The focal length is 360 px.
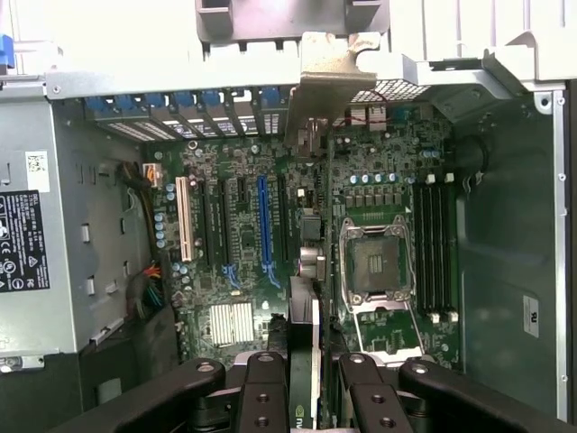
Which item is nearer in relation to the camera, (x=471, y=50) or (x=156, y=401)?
(x=156, y=401)

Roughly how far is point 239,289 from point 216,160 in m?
0.138

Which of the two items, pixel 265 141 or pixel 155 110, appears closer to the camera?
pixel 155 110

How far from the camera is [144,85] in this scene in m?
0.219

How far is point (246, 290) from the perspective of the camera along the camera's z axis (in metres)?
0.377

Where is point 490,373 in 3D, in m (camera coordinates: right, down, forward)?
(0.195, 0.146, 0.337)

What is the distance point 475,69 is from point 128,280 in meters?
0.323

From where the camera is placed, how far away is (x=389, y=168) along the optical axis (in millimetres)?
377

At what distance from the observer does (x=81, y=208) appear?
0.814ft

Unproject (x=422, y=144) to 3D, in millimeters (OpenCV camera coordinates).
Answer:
(144, -81, 378)

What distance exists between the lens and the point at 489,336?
1.102 ft

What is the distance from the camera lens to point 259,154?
1.221 ft

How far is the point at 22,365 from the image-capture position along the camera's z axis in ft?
0.752

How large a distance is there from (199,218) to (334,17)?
0.261 meters

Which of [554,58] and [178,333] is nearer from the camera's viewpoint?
[554,58]

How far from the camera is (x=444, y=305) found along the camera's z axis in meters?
0.384

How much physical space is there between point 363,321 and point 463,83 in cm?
25.1
